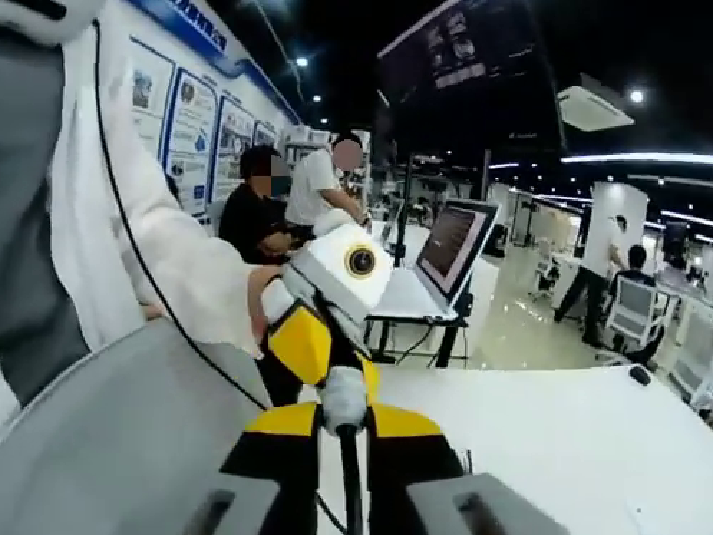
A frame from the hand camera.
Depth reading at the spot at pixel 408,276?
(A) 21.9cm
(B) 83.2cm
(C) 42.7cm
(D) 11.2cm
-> (B) 83.2cm
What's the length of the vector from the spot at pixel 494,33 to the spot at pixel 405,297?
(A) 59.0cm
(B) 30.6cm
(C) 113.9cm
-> (A) 59.0cm
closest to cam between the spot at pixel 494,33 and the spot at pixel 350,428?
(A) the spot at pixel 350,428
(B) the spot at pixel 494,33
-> (A) the spot at pixel 350,428
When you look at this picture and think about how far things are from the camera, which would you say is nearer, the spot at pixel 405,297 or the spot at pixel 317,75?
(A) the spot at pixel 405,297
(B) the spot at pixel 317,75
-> (A) the spot at pixel 405,297
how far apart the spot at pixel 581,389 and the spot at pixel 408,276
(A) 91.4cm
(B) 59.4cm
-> (B) 59.4cm
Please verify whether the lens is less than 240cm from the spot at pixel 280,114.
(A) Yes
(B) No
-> (B) No
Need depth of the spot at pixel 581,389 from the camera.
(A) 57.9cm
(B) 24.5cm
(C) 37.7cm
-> (A) 57.9cm
